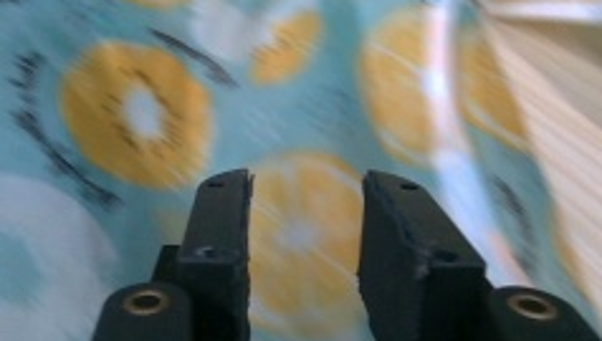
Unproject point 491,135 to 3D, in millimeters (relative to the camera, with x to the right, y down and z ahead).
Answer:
(58, -11, 173)

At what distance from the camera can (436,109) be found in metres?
0.168

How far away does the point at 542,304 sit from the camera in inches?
2.86

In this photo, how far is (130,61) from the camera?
158 mm

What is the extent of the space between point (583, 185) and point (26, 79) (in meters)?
0.183

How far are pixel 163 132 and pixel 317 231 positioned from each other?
2.03 inches

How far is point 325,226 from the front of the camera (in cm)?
14.6

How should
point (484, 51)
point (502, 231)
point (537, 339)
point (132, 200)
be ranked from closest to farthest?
point (537, 339) → point (132, 200) → point (502, 231) → point (484, 51)

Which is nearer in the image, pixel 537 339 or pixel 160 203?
pixel 537 339

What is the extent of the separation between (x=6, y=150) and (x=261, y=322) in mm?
80

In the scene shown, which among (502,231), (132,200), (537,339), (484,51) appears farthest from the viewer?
(484,51)

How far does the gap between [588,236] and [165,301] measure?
16.7 centimetres

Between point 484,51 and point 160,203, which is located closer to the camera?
point 160,203

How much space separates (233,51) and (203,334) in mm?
110

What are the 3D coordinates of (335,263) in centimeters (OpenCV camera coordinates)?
(0.8, 2.4, 14.3)

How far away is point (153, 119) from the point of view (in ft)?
0.506

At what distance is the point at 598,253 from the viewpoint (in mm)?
189

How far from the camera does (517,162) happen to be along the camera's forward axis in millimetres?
172

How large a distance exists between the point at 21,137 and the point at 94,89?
2.4 centimetres

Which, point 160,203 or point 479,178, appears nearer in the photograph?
point 160,203

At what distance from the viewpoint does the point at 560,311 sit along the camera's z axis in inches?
2.78

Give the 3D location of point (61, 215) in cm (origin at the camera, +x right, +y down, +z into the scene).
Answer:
(-6.2, 1.2, 13.7)

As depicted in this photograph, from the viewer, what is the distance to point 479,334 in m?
0.073
